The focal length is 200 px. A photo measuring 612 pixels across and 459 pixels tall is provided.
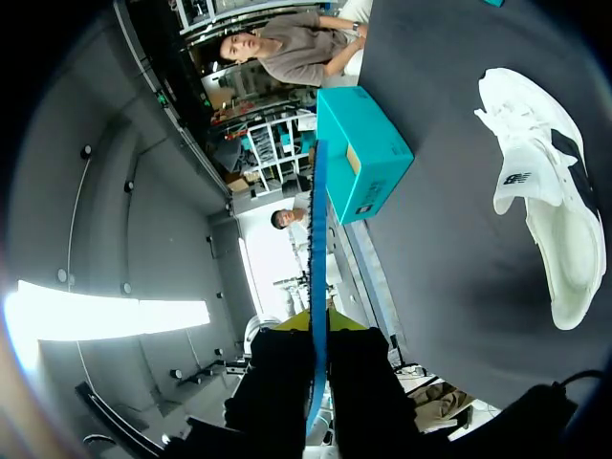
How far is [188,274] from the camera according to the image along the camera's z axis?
332.3 centimetres

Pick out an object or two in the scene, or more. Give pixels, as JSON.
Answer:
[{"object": "insole", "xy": [319, 240]}]

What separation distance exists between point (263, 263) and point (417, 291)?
4.505 meters

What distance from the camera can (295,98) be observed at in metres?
2.770

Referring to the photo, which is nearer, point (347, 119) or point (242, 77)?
point (347, 119)

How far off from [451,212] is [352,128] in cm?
28.5

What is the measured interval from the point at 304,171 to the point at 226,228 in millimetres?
2511

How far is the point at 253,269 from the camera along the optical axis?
468.3cm

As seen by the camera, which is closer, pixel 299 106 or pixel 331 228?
pixel 331 228

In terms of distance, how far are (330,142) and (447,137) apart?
1.614 feet

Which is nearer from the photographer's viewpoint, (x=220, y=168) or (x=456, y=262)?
(x=456, y=262)

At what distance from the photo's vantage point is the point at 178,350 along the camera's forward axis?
2125 millimetres

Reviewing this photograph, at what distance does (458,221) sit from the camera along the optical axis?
327mm

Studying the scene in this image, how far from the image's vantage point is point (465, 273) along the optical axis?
0.337 meters

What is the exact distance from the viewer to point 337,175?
2.592 ft

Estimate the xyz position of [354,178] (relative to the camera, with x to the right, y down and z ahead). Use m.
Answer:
(0.135, -0.232, 0.789)

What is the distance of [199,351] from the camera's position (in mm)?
2684

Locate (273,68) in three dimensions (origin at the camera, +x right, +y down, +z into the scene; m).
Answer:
(-0.278, -0.967, 0.842)
